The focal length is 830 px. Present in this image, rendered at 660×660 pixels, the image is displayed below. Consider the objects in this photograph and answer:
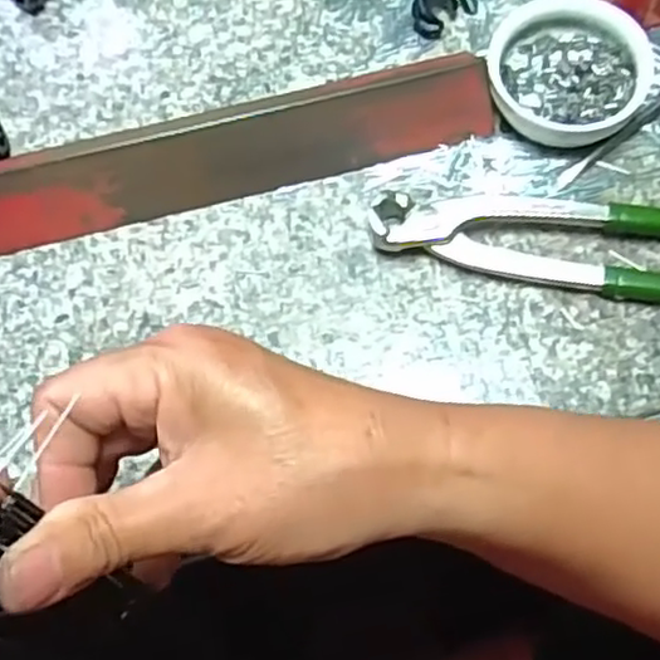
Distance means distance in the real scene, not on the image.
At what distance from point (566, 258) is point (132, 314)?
194 millimetres

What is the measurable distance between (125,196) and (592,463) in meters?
0.241

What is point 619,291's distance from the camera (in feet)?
1.139

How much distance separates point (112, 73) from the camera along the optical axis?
420mm

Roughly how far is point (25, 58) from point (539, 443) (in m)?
0.330

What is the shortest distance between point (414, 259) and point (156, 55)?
0.172 metres

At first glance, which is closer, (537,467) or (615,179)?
(537,467)

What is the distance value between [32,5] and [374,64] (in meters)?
0.175

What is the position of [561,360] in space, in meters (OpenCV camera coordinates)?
(0.099, 0.013, 0.349)

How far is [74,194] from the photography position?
1.239 ft

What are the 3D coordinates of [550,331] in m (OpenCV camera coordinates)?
(0.096, 0.001, 0.354)

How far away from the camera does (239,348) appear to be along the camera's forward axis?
23.2cm

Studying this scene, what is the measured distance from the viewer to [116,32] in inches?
16.90

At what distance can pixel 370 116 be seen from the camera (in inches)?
14.86

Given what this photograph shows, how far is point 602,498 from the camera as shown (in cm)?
24.5

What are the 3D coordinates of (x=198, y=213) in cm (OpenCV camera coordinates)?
(-6.1, -5.4, 38.9)

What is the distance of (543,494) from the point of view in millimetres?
239

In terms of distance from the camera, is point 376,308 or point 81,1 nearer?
point 376,308

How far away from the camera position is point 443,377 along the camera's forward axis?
35.0 cm

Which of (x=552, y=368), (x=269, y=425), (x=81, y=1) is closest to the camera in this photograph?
(x=269, y=425)

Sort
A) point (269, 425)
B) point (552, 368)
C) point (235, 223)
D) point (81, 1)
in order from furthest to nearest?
point (81, 1) → point (235, 223) → point (552, 368) → point (269, 425)

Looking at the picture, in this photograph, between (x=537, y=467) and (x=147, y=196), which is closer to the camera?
(x=537, y=467)

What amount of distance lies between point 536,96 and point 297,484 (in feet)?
0.824
